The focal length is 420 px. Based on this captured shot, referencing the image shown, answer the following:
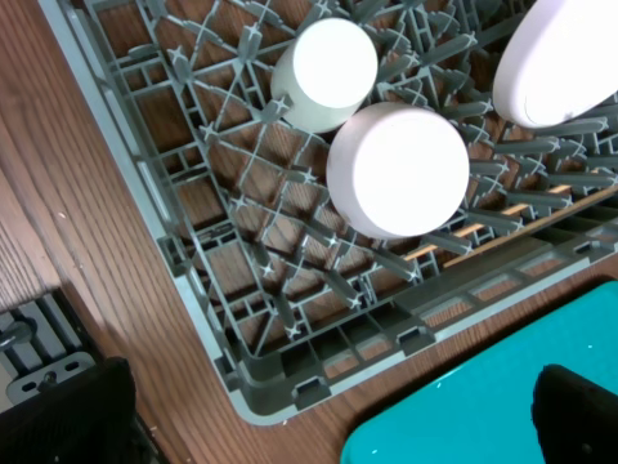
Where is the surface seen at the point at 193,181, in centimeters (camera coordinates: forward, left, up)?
(36.8, 9.9, 4.4)

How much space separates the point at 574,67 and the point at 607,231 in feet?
0.56

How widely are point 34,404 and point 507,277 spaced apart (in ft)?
1.23

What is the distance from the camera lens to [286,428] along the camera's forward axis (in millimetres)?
437

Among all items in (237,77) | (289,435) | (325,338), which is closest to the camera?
(237,77)

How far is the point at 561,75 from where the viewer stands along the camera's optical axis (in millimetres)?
311

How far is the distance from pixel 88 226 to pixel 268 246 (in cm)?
15.4

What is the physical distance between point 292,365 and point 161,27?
0.30 meters

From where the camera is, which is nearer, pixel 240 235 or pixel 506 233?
pixel 240 235

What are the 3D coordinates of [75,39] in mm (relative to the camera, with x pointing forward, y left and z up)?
(253, 137, 113)

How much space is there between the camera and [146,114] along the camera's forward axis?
1.171ft

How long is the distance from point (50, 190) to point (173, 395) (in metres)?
0.21

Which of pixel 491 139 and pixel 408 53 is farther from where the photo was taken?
pixel 491 139

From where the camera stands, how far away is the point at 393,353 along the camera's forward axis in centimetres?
33.2

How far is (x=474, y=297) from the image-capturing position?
0.36m

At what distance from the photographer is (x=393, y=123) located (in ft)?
1.01

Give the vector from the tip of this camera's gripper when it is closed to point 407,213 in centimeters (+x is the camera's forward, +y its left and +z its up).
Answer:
(22.8, -7.2, 4.9)

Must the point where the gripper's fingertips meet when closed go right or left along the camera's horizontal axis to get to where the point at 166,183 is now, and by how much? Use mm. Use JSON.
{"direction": "left", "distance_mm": 121}

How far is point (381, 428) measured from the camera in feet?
1.50

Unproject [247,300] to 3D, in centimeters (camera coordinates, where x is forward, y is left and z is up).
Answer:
(39.5, 5.6, -6.4)

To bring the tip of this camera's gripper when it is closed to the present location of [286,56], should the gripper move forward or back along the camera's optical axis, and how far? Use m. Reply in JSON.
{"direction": "forward", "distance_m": 0.192}

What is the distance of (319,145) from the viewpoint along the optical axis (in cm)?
38.4

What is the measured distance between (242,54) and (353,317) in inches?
10.13

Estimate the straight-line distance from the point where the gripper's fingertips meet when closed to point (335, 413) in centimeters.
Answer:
38.6

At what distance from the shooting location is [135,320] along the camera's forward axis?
0.39 meters

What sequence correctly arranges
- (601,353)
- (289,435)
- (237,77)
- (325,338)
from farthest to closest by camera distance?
(601,353) → (289,435) → (325,338) → (237,77)

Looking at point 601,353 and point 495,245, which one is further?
point 601,353
